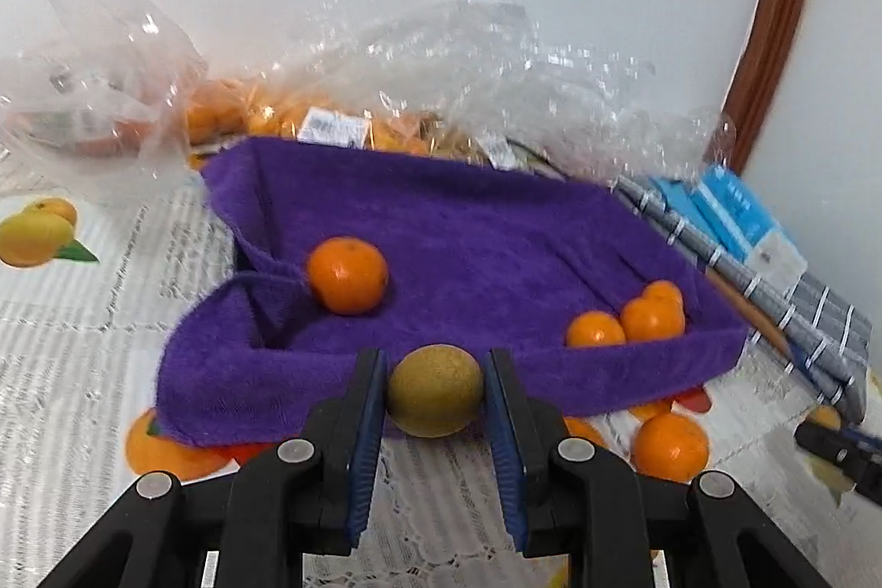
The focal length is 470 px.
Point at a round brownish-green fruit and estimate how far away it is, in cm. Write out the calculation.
Position in the image: (436, 390)
Endpoints: (436, 344), (436, 439)
Size in pixels = 439 - 344 = 95 px
True size ≈ 2.4 cm
Depth = focal length · true size / size in pixels = 470 · 2.4 / 95 = 11.9 cm
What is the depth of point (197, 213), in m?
0.276
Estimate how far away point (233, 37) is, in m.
0.406
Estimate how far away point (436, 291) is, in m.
0.275
